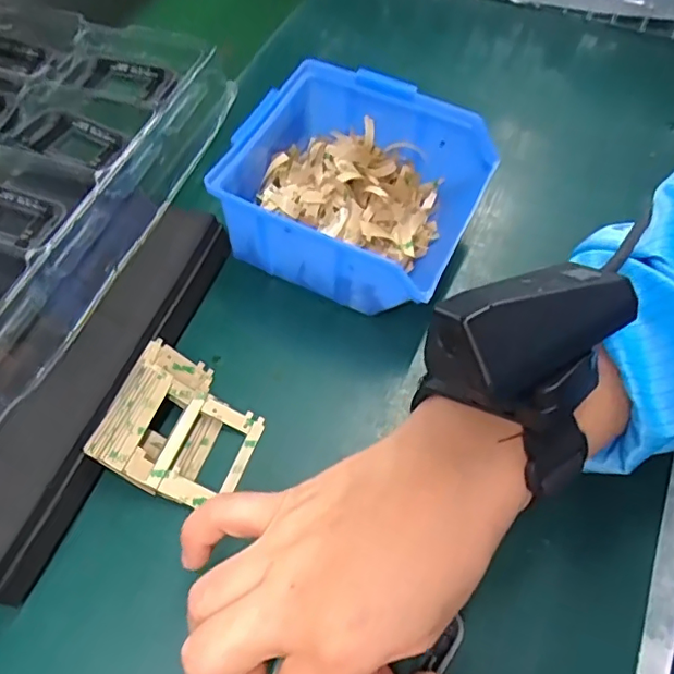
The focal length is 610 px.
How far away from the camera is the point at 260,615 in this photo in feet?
0.685

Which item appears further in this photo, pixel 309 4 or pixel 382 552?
pixel 309 4

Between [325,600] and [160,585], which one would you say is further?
[160,585]

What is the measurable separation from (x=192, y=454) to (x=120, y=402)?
0.145ft

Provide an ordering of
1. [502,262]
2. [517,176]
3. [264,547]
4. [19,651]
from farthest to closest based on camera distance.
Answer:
[517,176]
[502,262]
[19,651]
[264,547]

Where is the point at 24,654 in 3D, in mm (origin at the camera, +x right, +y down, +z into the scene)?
(-135, 138, 263)

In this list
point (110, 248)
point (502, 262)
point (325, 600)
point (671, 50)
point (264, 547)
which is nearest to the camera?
point (325, 600)

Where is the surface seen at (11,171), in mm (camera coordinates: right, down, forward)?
(-186, -95, 347)

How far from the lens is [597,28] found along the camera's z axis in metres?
0.536

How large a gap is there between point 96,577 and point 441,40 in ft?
1.648

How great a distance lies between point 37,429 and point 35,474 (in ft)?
0.069

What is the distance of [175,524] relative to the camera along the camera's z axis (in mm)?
294

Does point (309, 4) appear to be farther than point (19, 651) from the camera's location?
Yes

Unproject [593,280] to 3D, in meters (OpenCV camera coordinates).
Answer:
(0.086, -0.019, 0.205)

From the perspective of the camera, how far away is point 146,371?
1.007ft

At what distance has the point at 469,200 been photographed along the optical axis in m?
0.373

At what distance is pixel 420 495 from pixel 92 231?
9.14 inches

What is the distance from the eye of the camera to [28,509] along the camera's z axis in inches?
10.23

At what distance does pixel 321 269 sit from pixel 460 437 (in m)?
0.147

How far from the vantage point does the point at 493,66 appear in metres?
0.550

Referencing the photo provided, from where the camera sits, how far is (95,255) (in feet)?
1.082

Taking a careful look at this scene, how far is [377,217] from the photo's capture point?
35.3 centimetres

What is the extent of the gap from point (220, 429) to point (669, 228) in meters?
0.225
